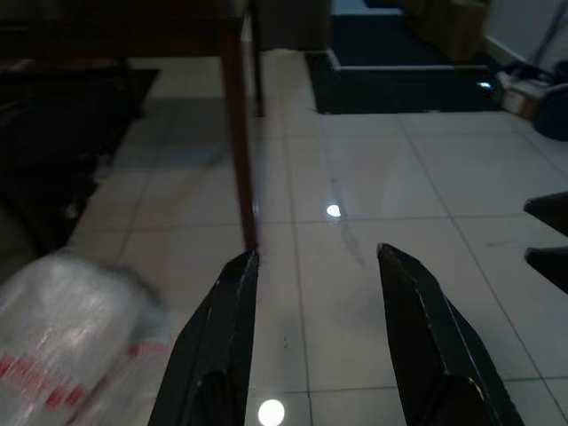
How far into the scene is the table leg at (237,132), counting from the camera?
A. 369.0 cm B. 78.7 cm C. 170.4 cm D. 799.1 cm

B. 78.7 cm

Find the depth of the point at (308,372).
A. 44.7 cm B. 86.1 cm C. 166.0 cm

B. 86.1 cm

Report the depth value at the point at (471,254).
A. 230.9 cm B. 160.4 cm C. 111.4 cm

C. 111.4 cm

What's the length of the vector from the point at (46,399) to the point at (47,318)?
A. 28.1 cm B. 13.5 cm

B. 13.5 cm

